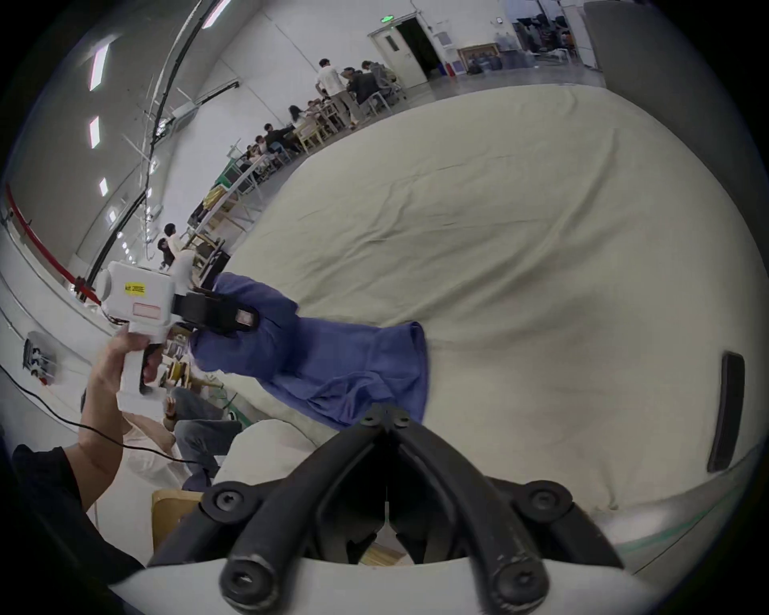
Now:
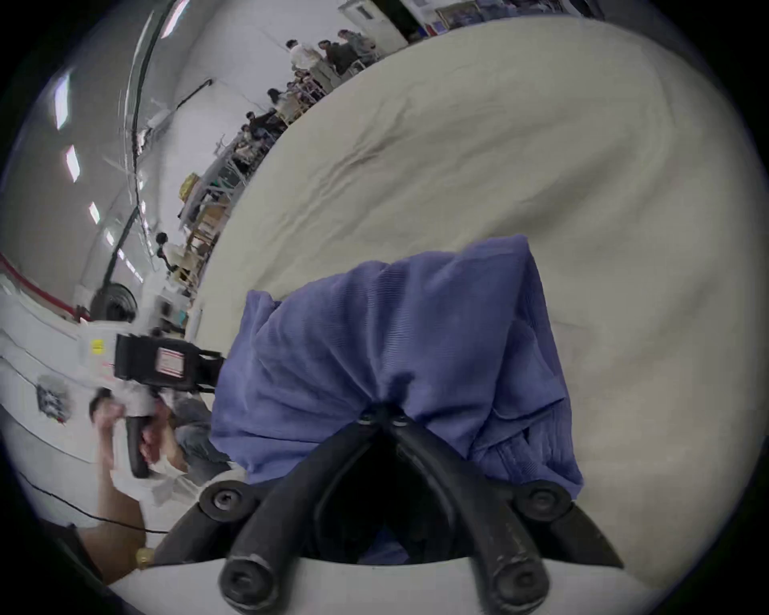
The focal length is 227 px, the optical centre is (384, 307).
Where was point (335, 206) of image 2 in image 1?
[357, 268]
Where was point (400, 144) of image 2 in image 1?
[399, 238]
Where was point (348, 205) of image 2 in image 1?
[365, 271]
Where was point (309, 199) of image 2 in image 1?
[337, 254]
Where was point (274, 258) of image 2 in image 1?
[311, 290]
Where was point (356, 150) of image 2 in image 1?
[372, 229]
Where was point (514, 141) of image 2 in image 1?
[455, 255]
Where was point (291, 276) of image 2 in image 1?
[326, 305]
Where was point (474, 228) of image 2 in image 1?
[423, 301]
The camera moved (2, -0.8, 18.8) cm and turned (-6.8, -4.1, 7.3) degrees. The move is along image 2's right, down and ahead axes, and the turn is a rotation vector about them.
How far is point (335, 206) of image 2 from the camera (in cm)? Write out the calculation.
Same point in image 1: (357, 268)
Lens distortion: too large to triangulate
Estimated depth ≈ 22.9 cm
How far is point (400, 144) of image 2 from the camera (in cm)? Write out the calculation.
Same point in image 1: (399, 238)
Lens distortion: too large to triangulate
Estimated depth ≈ 20.2 cm
